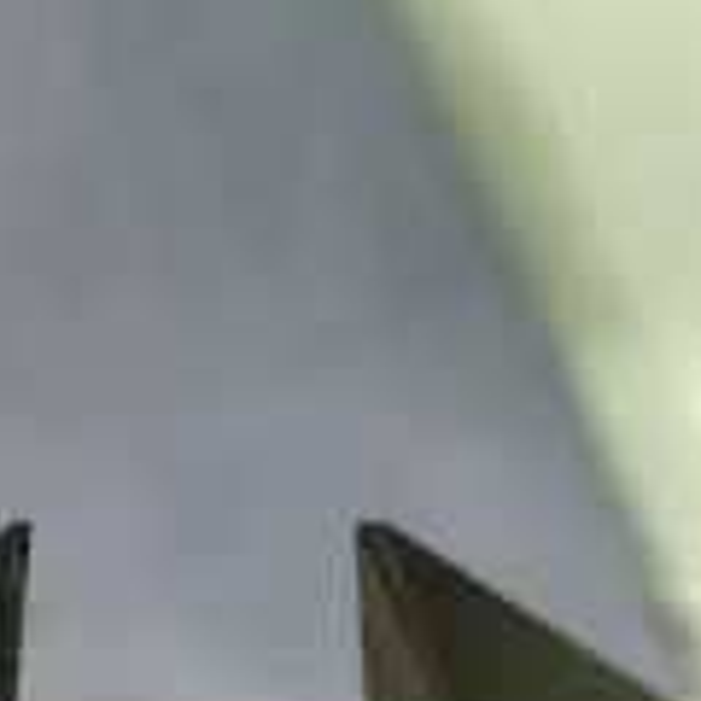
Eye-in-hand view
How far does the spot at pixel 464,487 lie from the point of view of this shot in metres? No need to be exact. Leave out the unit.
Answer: 0.23
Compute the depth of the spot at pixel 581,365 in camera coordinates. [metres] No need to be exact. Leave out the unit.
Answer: 0.21
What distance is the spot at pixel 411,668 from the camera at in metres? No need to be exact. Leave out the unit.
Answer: 0.17
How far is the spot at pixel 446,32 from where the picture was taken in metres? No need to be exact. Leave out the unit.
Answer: 0.20
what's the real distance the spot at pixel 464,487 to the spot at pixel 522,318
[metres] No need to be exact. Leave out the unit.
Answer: 0.03
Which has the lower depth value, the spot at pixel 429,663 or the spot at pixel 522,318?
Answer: spot at pixel 429,663
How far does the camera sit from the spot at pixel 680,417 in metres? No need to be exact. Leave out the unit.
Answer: 0.21
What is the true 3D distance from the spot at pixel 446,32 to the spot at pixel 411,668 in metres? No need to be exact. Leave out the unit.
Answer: 0.09
